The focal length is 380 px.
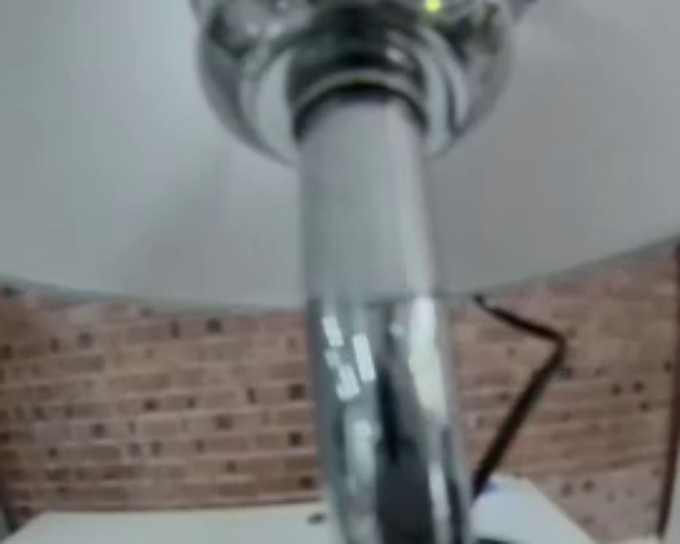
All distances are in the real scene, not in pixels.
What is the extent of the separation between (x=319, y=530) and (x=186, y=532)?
0.278 m

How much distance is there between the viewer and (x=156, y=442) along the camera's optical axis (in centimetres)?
87.9

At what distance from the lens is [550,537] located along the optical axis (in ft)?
1.472

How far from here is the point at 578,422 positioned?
0.830m

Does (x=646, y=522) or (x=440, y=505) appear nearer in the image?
(x=440, y=505)

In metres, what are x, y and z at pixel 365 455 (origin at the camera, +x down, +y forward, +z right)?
(0.036, 0.069, 0.004)

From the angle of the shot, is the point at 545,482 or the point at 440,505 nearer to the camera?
the point at 440,505

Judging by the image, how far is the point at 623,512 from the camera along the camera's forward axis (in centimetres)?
77.7

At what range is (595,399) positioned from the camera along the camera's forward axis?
83.5 cm

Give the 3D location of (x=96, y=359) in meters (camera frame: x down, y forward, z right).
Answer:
(0.186, 0.913, -0.628)

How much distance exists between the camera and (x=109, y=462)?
2.884 feet

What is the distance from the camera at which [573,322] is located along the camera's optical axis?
86.7 cm

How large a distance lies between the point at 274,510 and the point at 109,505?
55.0cm

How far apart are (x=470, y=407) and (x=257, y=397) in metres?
0.526

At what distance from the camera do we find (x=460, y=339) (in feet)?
2.866

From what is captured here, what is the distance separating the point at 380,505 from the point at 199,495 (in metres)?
1.014

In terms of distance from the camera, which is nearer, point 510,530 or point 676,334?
point 510,530

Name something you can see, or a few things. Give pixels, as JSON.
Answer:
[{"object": "chrome stem", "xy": [392, 422]}]
